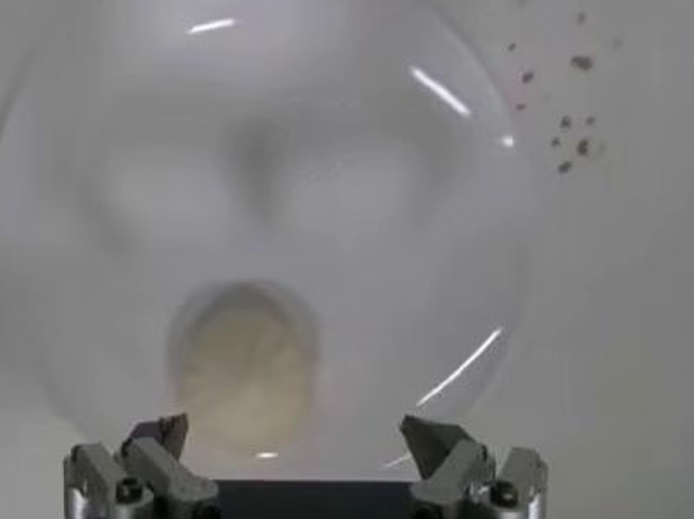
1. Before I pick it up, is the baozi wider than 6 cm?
Yes.
